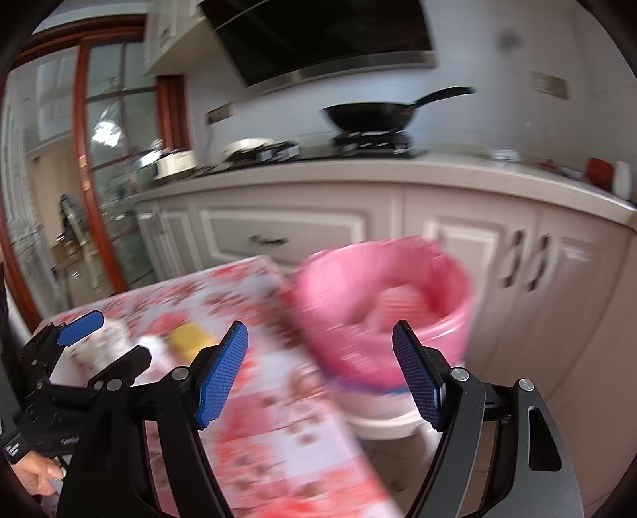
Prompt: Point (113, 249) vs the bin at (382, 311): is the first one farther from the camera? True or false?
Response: True

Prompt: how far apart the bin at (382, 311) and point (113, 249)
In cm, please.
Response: About 169.4 centimeters

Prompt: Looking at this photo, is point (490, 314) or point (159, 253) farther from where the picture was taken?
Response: Point (159, 253)

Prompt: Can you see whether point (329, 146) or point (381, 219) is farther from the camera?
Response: Point (329, 146)

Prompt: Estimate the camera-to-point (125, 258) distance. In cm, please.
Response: About 131.4 centimeters

